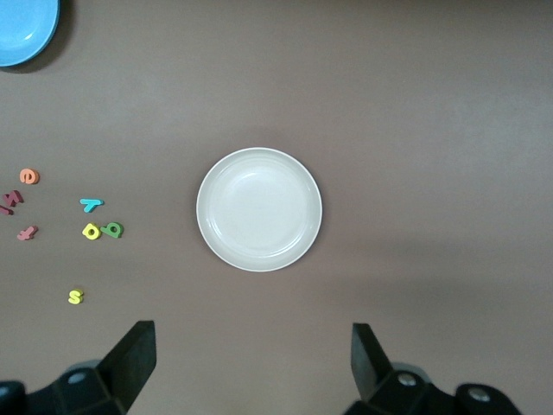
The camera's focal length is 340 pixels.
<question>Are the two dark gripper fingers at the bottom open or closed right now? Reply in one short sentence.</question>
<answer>The gripper is open, with its two fingers spread well apart.</answer>
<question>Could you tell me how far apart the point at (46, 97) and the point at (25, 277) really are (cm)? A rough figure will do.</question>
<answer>31 cm</answer>
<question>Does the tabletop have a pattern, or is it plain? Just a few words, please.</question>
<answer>Plain, with no pattern</answer>
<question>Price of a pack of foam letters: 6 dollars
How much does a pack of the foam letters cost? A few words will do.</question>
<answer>6 dollars</answer>
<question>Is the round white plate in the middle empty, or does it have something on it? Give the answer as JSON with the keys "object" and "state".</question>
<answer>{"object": "white plate", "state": "empty"}</answer>
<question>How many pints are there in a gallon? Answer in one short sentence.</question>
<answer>There are 8 pints in a gallon.</answer>
